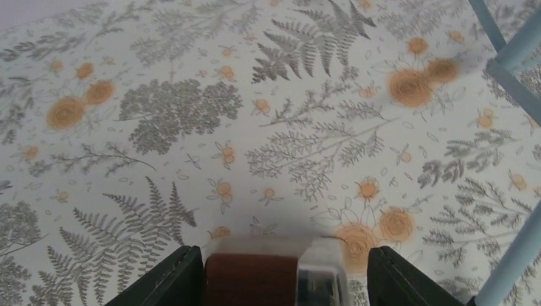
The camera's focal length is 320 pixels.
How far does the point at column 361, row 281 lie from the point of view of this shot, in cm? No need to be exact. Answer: 26 centimeters from the camera.
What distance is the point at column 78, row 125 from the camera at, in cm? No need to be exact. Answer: 34 centimeters from the camera.
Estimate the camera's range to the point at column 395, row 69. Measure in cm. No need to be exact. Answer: The point at column 395, row 69 sits about 33 centimeters away.
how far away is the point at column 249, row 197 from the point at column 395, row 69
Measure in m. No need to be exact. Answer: Close to 0.20 meters.
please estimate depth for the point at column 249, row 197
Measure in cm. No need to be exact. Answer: The point at column 249, row 197 sits about 29 centimeters away.
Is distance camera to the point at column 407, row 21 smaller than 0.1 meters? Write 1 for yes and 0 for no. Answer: 0
